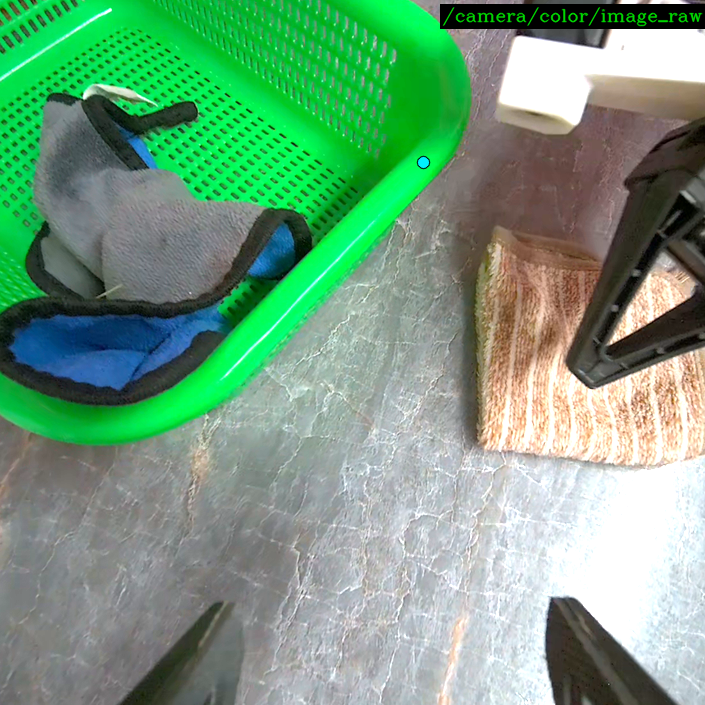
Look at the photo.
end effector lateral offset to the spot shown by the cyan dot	Right: 0.5 in.
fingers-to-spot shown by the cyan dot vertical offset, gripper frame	Up: 3.2 in.
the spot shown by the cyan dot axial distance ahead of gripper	6.3 in.
